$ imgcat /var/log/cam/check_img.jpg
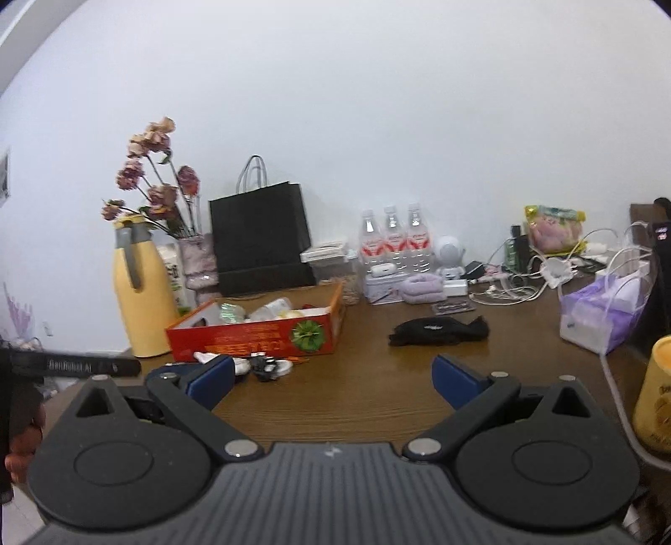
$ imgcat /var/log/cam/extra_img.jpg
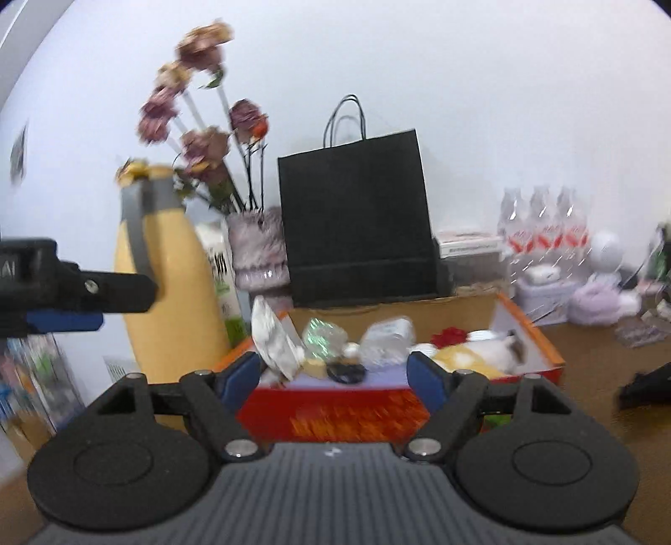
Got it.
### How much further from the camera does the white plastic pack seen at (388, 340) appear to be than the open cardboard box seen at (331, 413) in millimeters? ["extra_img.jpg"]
129mm

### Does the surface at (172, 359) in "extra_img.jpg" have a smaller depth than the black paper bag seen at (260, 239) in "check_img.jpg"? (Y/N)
Y

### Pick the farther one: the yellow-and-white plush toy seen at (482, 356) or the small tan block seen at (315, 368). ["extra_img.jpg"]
the small tan block

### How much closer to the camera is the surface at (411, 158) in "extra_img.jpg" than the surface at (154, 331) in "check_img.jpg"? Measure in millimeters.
145mm

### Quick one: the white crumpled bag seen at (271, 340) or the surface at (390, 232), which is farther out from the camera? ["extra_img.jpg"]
the surface at (390, 232)

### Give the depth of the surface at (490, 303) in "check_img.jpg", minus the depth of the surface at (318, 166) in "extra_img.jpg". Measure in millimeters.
86mm

